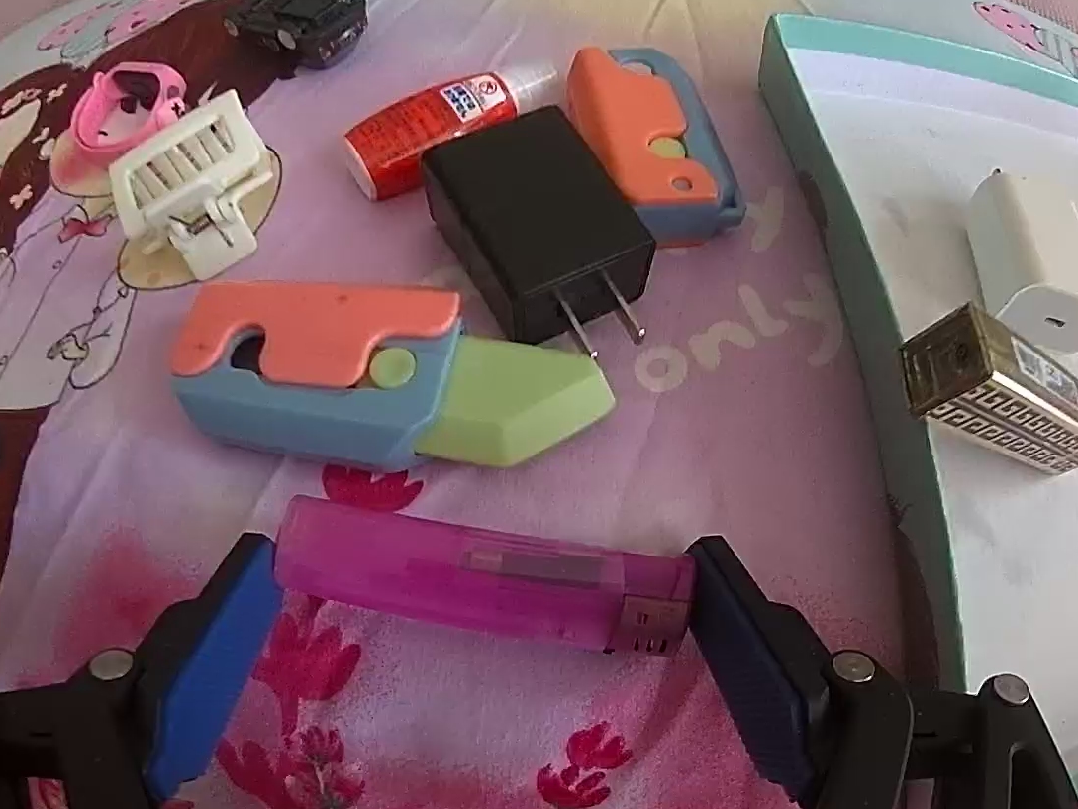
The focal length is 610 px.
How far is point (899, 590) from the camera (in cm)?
10.4
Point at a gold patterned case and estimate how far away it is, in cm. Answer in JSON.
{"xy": [1000, 405], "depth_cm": 8.0}
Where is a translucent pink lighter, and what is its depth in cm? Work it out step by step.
Position in the image: (464, 579)
Opposite edges: (474, 630), (492, 530)
Span in pixels = √((492 − 474)² + (630 − 530)²) = 102 px
Real span ≈ 1.9 cm
Depth = focal length × real span / span in pixels = 610 × 1.9 / 102 = 11.4 cm
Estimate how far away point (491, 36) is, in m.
0.206
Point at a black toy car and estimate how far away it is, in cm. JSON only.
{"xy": [300, 13], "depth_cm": 19.5}
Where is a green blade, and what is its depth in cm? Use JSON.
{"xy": [511, 404], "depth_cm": 12.4}
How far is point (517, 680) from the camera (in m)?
0.110
